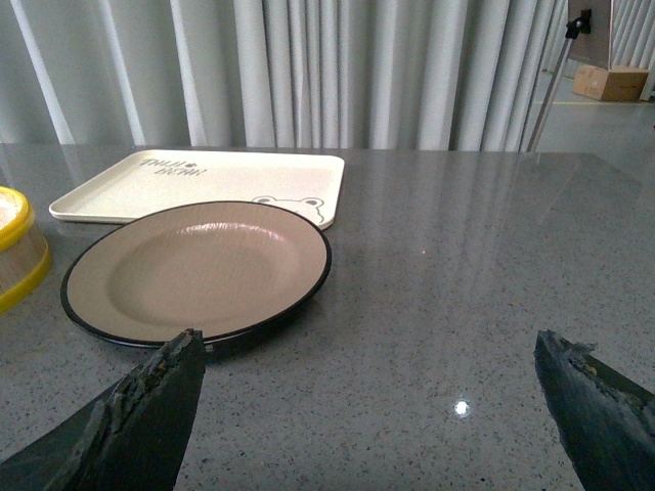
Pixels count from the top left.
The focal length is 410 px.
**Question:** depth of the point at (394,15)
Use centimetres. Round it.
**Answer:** 67

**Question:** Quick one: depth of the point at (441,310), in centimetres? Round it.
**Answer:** 37

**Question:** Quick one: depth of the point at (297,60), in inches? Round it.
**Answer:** 28

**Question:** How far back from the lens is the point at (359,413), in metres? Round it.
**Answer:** 0.27

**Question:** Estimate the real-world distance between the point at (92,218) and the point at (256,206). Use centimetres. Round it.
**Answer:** 23

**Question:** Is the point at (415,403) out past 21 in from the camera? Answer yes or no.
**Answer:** no

